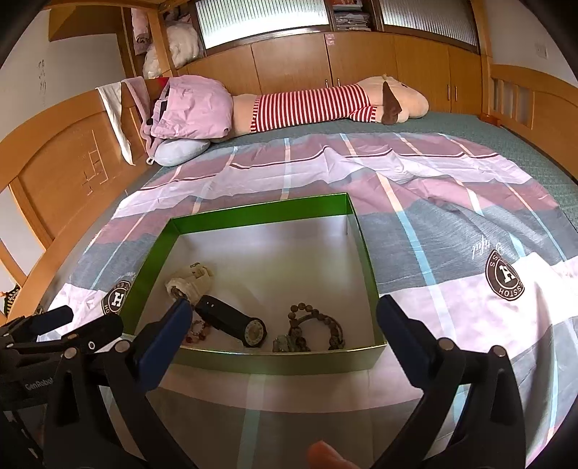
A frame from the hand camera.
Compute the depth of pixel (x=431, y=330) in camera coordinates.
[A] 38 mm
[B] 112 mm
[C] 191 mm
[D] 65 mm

[C] 191 mm

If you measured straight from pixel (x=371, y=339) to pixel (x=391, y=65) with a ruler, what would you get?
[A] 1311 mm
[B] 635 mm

[A] 1311 mm

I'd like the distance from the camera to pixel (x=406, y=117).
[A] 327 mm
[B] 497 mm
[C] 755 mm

[C] 755 mm

